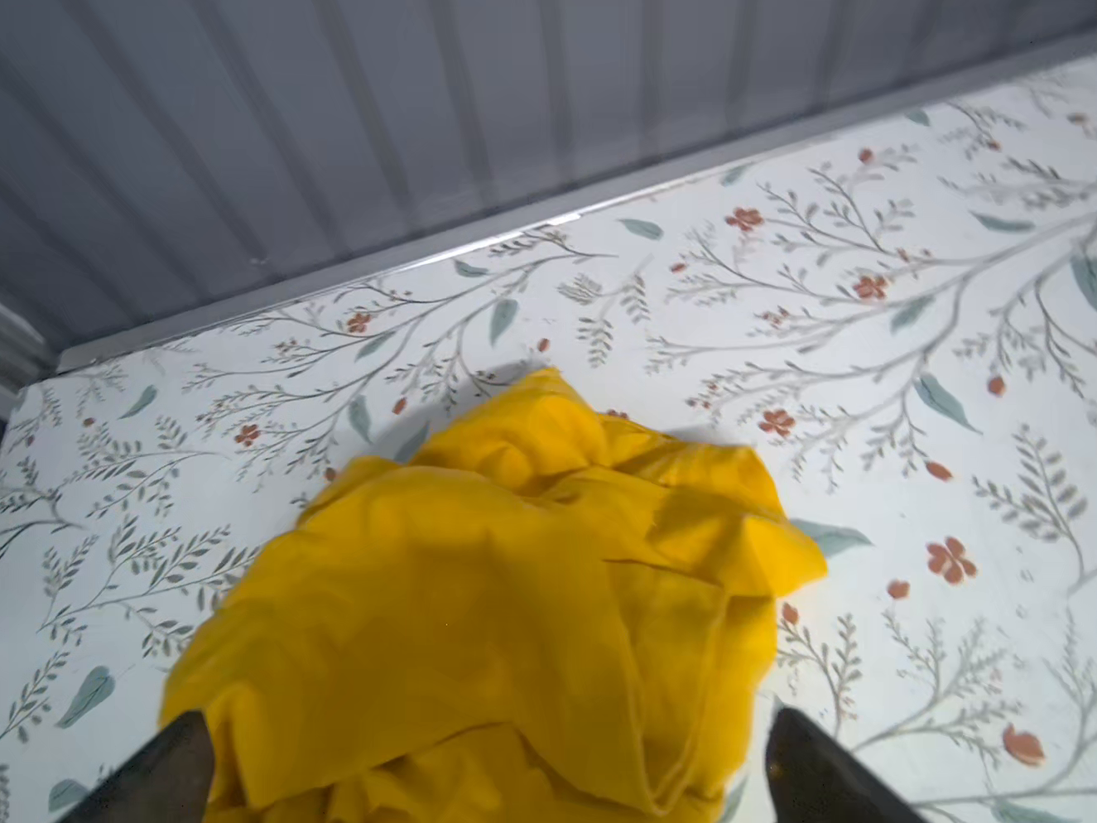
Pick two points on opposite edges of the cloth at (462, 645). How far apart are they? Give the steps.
True span ≈ 18.8 cm
Edge pixels: (191, 645), (775, 645)
Span in pixels = 775 - 191 = 584 px
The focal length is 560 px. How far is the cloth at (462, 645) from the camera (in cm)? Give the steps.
Depth = focal length · true span / span in pixels = 560 · 18.8 / 584 = 18.0 cm
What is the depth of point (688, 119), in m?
0.368
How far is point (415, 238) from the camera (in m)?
0.413
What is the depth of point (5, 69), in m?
0.287
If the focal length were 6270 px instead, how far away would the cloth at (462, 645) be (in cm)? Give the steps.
Depth = focal length · true span / span in pixels = 6270 · 18.8 / 584 = 201.8 cm
